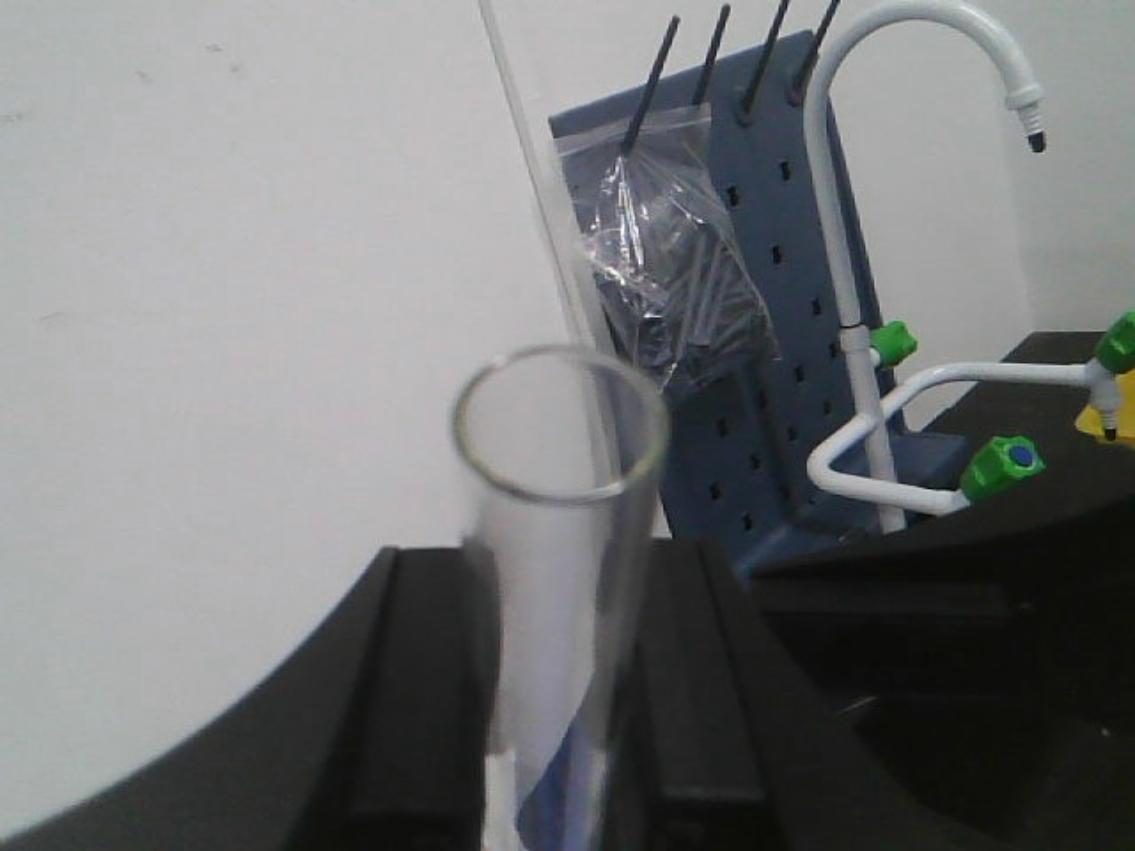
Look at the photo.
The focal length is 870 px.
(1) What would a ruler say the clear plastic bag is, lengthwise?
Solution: 235 mm
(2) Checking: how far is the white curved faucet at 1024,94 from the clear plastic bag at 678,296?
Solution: 308 mm
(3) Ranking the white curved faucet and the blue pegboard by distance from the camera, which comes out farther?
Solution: the blue pegboard
